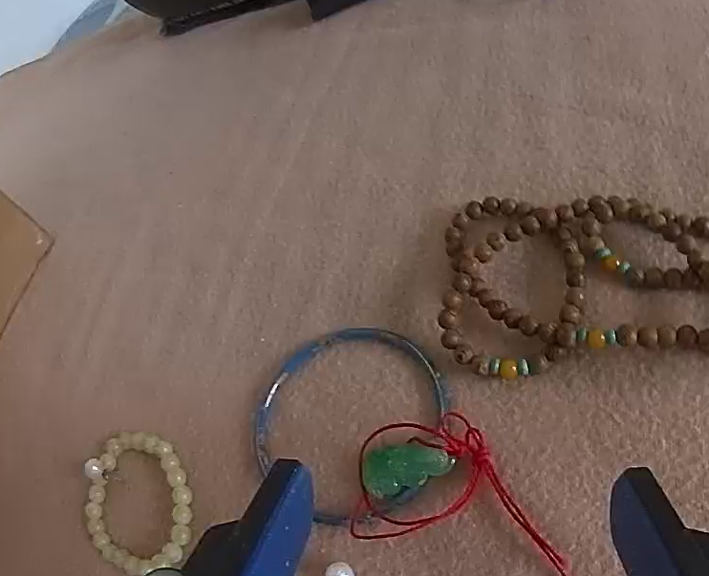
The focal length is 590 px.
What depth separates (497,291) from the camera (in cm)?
19.4

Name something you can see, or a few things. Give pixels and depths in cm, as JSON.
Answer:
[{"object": "jade pendant", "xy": [405, 466], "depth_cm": 17.5}]

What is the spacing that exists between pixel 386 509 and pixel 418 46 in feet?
0.780

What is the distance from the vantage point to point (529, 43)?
26.7cm

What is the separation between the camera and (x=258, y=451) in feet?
0.666

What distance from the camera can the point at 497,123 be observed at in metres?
0.244

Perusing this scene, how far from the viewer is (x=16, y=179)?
44.9 cm

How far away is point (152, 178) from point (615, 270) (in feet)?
0.878

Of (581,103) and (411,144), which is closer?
(581,103)

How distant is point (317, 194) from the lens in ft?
0.866

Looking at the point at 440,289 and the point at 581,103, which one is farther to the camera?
the point at 581,103

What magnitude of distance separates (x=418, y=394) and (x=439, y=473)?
3.0 centimetres

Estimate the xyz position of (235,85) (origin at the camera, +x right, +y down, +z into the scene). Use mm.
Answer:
(-79, -128, 355)

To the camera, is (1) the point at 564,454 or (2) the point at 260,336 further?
(2) the point at 260,336

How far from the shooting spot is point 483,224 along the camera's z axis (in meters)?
0.214

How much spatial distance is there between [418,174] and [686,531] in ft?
0.626

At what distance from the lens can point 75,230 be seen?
1.144 ft

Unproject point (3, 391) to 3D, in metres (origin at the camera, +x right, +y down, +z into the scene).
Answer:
(-0.211, 0.057, 0.301)
